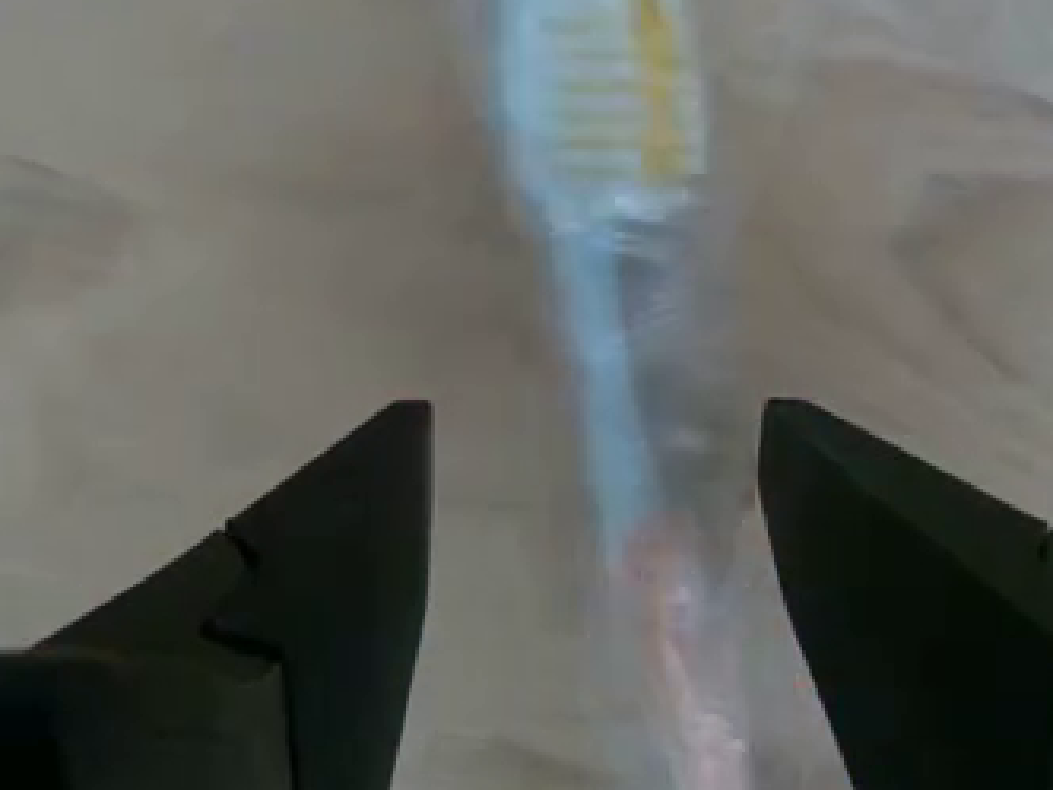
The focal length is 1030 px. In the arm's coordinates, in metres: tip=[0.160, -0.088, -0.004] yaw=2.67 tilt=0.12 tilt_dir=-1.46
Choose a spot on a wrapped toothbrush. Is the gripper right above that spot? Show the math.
Wrapped toothbrush: at (601, 214)
Going straight down, the gripper lands at: (589, 398)
Error right in the image ≈ 0.001 m
Error up in the image ≈ 0.022 m
Image right, in the arm's axes = (cos(yaw), sin(yaw)) = (cos(2.67), sin(2.67)) = (-0.891, 0.454)
Image up, in the arm's axes = (-sin(yaw), cos(yaw)) = (-0.454, -0.891)
Move = error right × image right + error up × image up = 0.001 × (-0.891, 0.454) + 0.022 × (-0.454, -0.891) = (-0.011, -0.019) m
Goal = tip + move = (0.160, -0.088) + (-0.011, -0.019) = (0.149, -0.107) m
Distance to move = √((-0.011)² + (-0.019)²) = 0.022 m
Lined up (within 0.02 m)? 0.022 ≥ 0.02, so no
